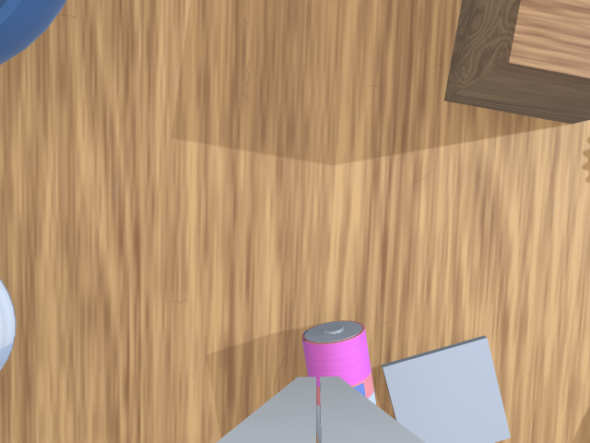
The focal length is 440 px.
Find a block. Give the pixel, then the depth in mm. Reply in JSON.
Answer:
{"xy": [574, 55], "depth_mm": 126}

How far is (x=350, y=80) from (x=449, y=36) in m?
0.046

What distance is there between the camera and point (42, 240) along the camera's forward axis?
0.619ft

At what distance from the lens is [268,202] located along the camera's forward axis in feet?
0.613

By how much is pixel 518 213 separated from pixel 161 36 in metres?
0.168

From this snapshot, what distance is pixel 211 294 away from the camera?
190 mm

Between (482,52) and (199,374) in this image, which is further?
(199,374)

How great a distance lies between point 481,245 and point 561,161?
0.166 ft

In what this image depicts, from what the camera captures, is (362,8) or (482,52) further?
(362,8)

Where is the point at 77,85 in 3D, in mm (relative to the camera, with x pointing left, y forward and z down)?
(87, 184, -55)

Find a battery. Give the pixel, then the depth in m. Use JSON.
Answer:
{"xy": [338, 357], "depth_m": 0.165}

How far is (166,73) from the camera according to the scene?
0.600 ft

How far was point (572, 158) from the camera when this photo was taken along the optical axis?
18.5 centimetres

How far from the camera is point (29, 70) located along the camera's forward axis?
183 mm

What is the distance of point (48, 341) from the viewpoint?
192mm

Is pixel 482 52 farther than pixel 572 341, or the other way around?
pixel 572 341

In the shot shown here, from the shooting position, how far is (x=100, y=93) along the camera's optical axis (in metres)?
0.184

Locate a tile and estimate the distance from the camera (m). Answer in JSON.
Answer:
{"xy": [449, 394], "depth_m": 0.190}

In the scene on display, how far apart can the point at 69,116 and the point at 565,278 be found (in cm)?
22.3

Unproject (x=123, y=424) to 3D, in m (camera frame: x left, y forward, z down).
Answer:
(0.074, 0.195, 0.087)
